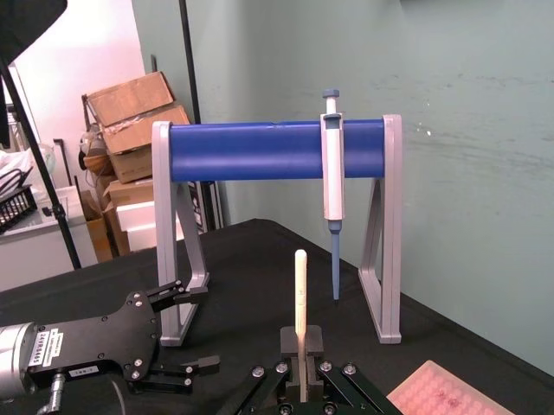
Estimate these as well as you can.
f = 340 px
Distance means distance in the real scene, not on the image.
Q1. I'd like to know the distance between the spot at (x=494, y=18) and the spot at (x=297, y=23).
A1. The vector from the spot at (x=494, y=18) to the spot at (x=297, y=23) has a length of 55.2 centimetres.

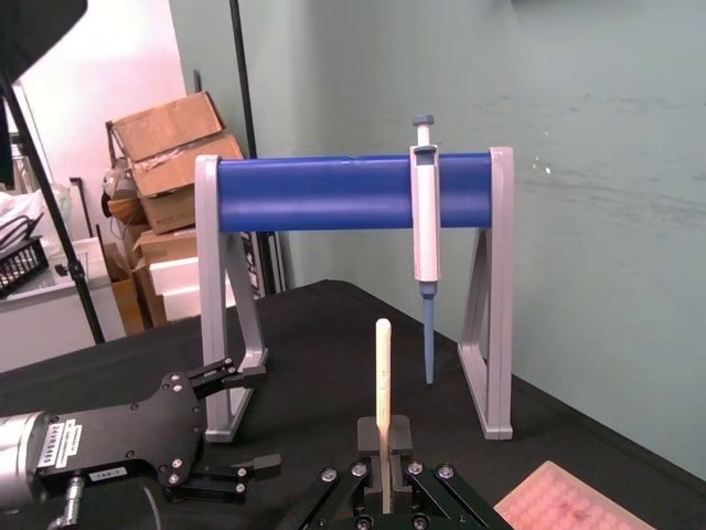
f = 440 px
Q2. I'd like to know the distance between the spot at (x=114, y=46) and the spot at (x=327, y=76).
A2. The vector from the spot at (x=114, y=46) to the spot at (x=327, y=76) has a length of 151.8 centimetres.

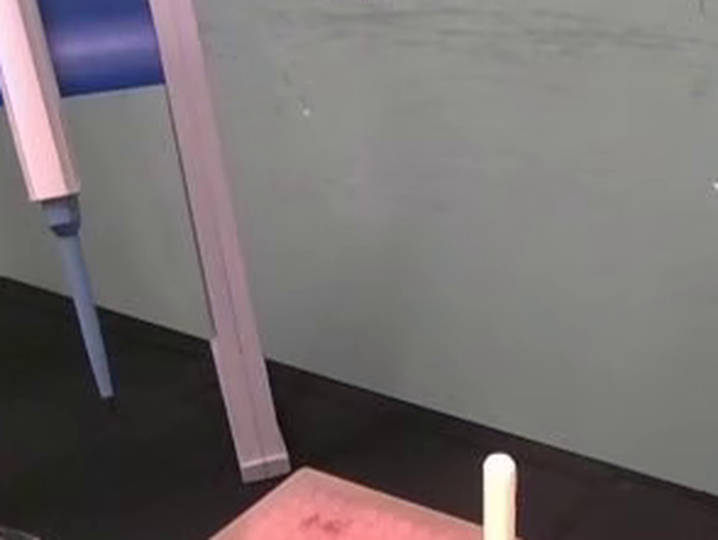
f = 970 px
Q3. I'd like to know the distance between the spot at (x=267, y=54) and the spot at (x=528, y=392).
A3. The vector from the spot at (x=267, y=54) to the spot at (x=528, y=392) has a length of 40.5 centimetres.

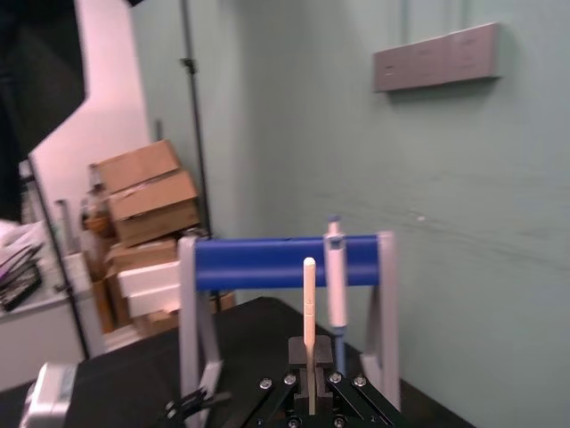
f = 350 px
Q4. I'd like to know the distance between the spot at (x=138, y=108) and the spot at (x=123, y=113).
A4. The vector from the spot at (x=138, y=108) to the spot at (x=123, y=113) has a length of 10.8 centimetres.

